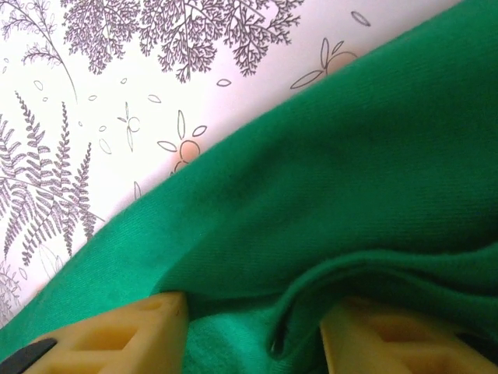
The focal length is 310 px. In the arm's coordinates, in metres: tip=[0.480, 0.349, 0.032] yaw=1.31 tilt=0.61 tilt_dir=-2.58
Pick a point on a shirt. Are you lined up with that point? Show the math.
Shirt: pixel (349, 156)
Where the gripper would land, going straight down: (255, 302)
Offset right in the picture ≈ 0.029 m
Offset up in the picture ≈ 0.044 m
Picture right, in the arm's axes = (cos(yaw), sin(yaw)) = (cos(1.31), sin(1.31)) = (0.258, 0.966)
Picture up, in the arm's axes = (-sin(yaw), cos(yaw)) = (-0.966, 0.258)
Move = offset right × picture right + offset up × picture up = 0.029 × (0.258, 0.966) + 0.044 × (-0.966, 0.258) = (-0.035, 0.039) m
Target = tip + move = (0.480, 0.349) + (-0.035, 0.039) = (0.445, 0.388) m
Distance to move = √((-0.035)² + 0.039²) = 0.052 m
Lined up (within 0.02 m)? 0.052 ≥ 0.02, so no
